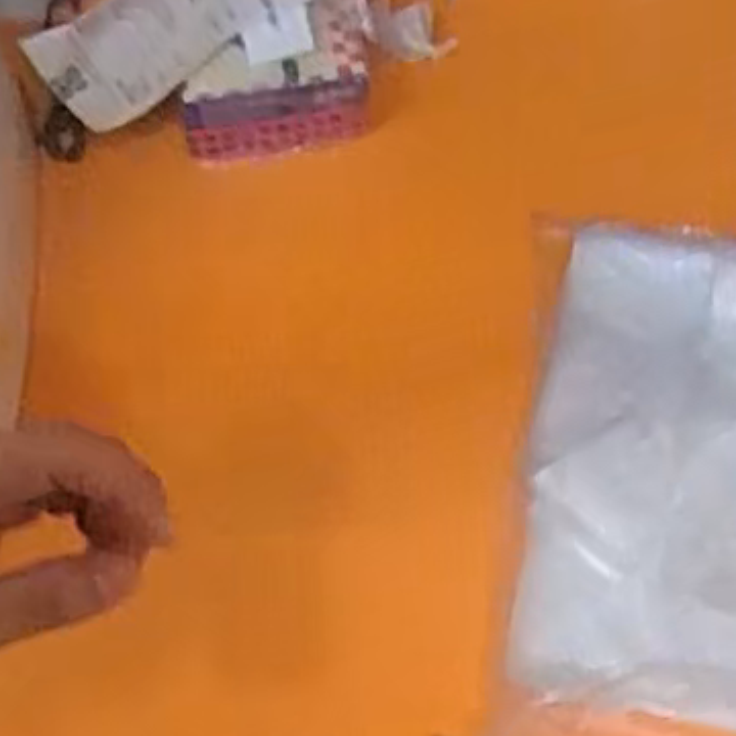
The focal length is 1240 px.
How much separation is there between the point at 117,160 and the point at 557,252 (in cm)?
27.6

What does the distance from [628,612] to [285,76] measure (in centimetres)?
37.5

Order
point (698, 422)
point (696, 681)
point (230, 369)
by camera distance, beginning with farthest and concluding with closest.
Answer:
point (230, 369), point (698, 422), point (696, 681)

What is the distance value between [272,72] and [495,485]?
0.286 metres

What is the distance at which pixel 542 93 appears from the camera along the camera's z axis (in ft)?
2.739

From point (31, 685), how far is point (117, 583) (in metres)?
0.291

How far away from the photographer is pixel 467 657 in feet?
2.041

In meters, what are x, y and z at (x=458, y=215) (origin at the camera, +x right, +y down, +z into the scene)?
(0.056, -0.093, 0.767)

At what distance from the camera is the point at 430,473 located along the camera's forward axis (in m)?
0.688

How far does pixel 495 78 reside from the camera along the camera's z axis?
825 mm

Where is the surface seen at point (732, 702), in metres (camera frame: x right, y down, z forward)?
(0.179, 0.164, 0.592)

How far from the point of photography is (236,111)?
30.03 inches

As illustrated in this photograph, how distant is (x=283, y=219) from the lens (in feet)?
2.522

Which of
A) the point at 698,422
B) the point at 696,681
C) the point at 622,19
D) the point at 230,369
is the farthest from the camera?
the point at 622,19

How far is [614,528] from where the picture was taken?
0.645 m

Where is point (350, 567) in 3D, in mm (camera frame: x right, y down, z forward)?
(-9, 105, 646)

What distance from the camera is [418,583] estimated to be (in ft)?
2.097

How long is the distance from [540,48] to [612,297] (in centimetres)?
20.8

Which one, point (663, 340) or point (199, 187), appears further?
point (199, 187)

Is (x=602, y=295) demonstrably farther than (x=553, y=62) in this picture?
No

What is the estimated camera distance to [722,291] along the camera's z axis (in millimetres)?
706

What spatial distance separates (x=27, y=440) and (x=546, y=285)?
0.422 m

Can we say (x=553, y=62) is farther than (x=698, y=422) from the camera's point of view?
Yes
